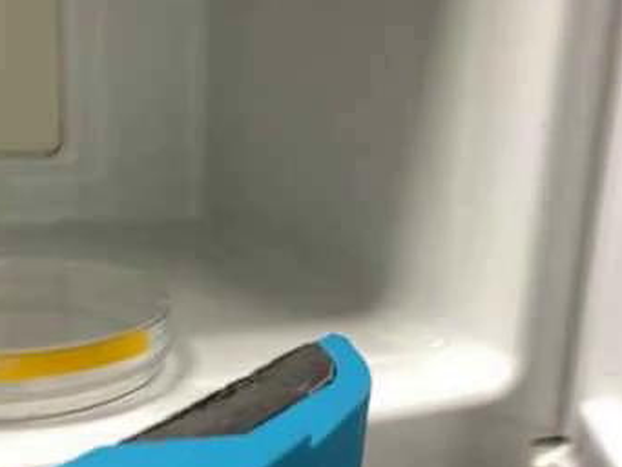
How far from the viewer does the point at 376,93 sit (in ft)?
1.022

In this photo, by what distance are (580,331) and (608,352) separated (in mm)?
27

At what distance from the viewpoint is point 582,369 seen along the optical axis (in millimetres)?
223

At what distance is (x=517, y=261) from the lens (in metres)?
0.249

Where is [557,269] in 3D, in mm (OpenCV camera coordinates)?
(71, 10, 247)

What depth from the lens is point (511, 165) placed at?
0.247 meters

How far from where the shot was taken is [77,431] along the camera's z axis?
20.2 centimetres

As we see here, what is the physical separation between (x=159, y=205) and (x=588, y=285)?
29.5cm

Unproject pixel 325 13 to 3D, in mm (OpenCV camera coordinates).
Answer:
(6, -92, 347)

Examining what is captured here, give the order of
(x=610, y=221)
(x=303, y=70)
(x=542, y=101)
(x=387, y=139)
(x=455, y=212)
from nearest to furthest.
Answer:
(x=610, y=221), (x=542, y=101), (x=455, y=212), (x=387, y=139), (x=303, y=70)

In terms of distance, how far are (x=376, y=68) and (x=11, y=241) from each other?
22.5cm

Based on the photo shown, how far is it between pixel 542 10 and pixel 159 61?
0.891 ft

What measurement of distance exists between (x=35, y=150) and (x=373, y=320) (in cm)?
23.1

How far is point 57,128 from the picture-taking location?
442 mm

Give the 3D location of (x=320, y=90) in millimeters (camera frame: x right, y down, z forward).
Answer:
(4, -61, 353)

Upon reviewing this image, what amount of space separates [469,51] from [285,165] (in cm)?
14.3

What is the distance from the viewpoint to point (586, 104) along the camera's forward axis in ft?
0.760

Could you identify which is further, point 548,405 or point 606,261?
point 548,405

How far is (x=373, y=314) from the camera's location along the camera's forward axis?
0.312 metres

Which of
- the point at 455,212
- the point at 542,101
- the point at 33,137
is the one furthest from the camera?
the point at 33,137

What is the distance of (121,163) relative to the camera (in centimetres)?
46.1

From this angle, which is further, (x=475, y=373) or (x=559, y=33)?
(x=475, y=373)
